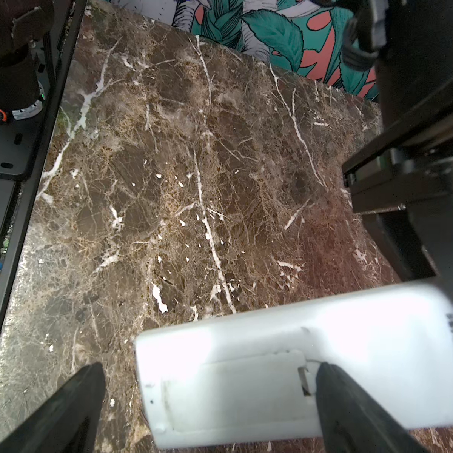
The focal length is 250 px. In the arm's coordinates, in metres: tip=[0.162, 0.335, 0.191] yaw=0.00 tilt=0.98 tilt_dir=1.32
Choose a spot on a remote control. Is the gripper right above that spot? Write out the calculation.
Remote control: pixel (358, 344)
Spot straight below the gripper: (196, 379)
Offset right in the picture ~ 0.051 m
Offset up in the picture ~ 0.010 m
Picture right, in the arm's axes = (cos(yaw), sin(yaw)) = (cos(0.00), sin(0.00)) = (1.000, 0.000)
Picture up, in the arm's axes = (-sin(yaw), cos(yaw)) = (0.000, 1.000)
Move = offset right * picture right + offset up * picture up = 0.051 * (1.000, 0.000) + 0.010 * (0.000, 1.000) = (0.051, 0.010) m
Goal = tip + move = (0.162, 0.335) + (0.051, 0.010) = (0.213, 0.345) m
Length of the move = sqrt(0.051**2 + 0.010**2) = 0.052 m
Lined up (within 0.02 m)? 0.052 >= 0.02, so no
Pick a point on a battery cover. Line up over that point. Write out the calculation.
Battery cover: pixel (232, 387)
Spot straight below the gripper: (196, 379)
Offset right in the picture ~ 0.013 m
Offset up in the picture ~ -0.003 m
Picture right, in the arm's axes = (cos(yaw), sin(yaw)) = (cos(0.00), sin(0.00)) = (1.000, 0.000)
Picture up, in the arm's axes = (-sin(yaw), cos(yaw)) = (0.000, 1.000)
Move = offset right * picture right + offset up * picture up = 0.013 * (1.000, 0.000) + (-0.003) * (0.000, 1.000) = (0.013, -0.003) m
Goal = tip + move = (0.162, 0.335) + (0.013, -0.003) = (0.175, 0.332) m
Length of the move = sqrt(0.013**2 + (-0.003)**2) = 0.013 m
Lined up to begin with (within 0.02 m)? 0.013 < 0.02, so yes
